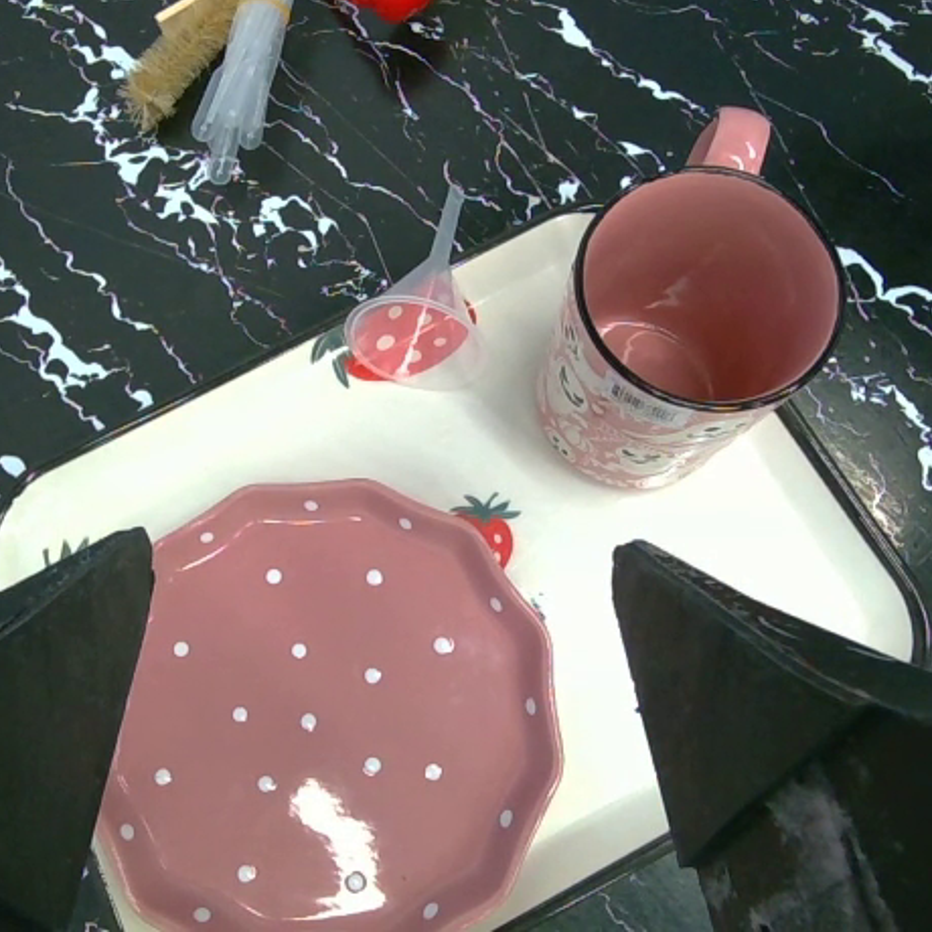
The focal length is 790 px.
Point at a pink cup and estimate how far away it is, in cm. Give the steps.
Pixel: (706, 294)
Endpoints: (546, 430), (802, 212)
Size in the image = √((802 − 546)² + (430 − 212)²) = 336 px
True size ≈ 12.7 cm
Distance from the camera = focal length × true size / size in the image = 790 × 12.7 / 336 = 29.9 cm
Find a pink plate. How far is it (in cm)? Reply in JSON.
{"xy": [337, 760], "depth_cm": 32.3}
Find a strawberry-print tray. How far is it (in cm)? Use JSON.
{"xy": [754, 517], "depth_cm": 34.5}
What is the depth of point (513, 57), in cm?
42.5
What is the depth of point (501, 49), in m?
0.427
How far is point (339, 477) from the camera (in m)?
0.364
